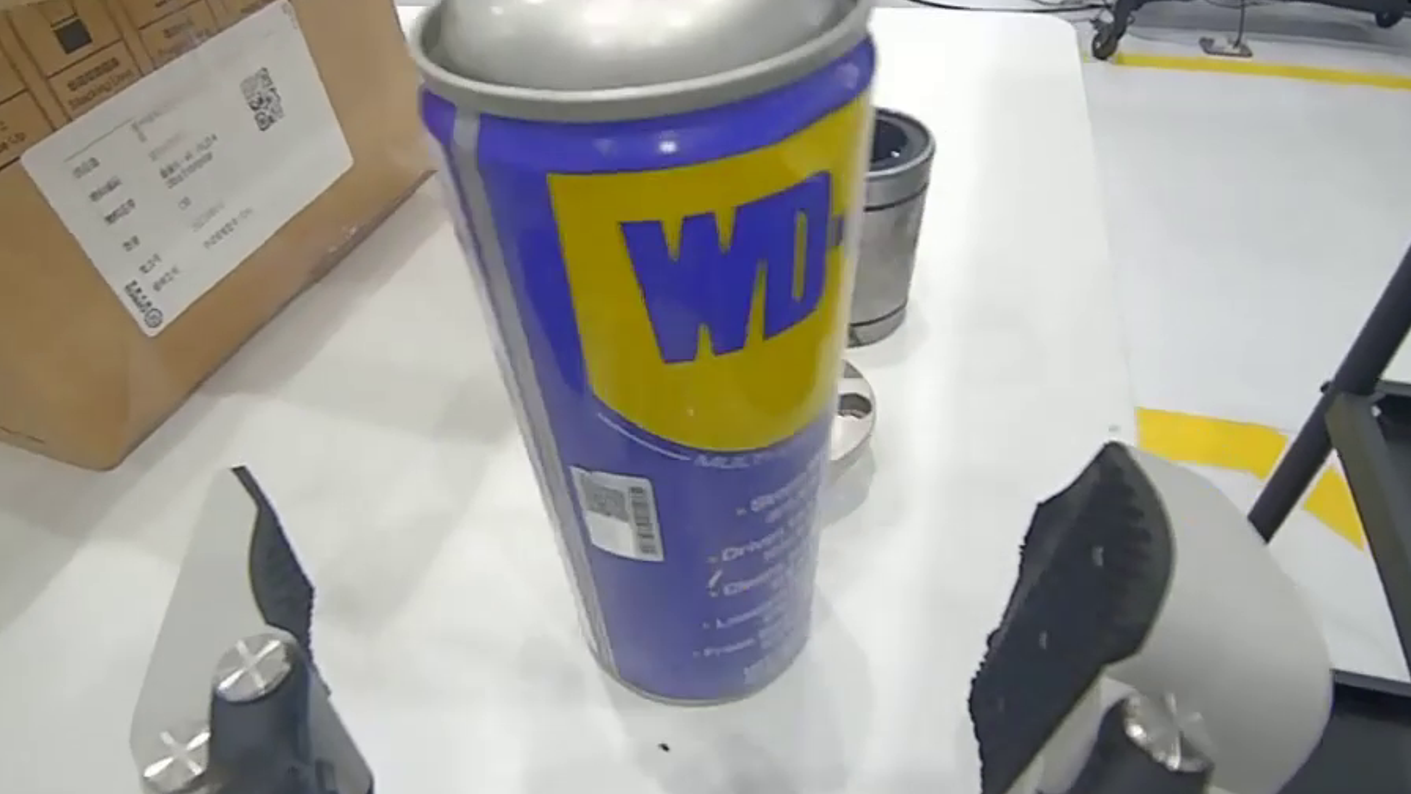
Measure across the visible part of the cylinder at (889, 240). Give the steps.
Real span ≈ 7.9 cm
Edge pixels: (877, 341), (906, 114)
Apparent span = sqrt((906 - 877)^2 + (341 - 114)^2) = 229 px
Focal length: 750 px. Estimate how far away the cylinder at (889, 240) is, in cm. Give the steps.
Distance = focal length * real span / apparent span = 750 * 7.9 / 229 = 25.9 cm
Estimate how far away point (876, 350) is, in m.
0.278
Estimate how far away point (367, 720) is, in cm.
20.0
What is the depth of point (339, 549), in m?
0.240
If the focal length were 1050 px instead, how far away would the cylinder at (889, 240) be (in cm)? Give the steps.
Distance = focal length * real span / apparent span = 1050 * 7.9 / 229 = 36.2 cm
